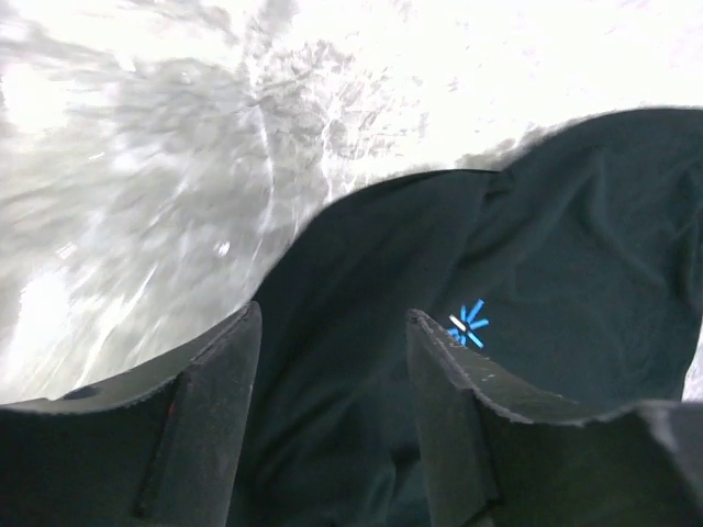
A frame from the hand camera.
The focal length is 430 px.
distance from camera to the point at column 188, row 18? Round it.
19 centimeters
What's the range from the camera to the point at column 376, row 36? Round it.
23 centimeters
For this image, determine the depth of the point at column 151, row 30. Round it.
18 centimeters
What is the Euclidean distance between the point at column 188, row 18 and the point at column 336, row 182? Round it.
11 centimeters
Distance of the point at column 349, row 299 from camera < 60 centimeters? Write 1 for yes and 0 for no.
1
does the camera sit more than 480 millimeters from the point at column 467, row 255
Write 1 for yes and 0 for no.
0
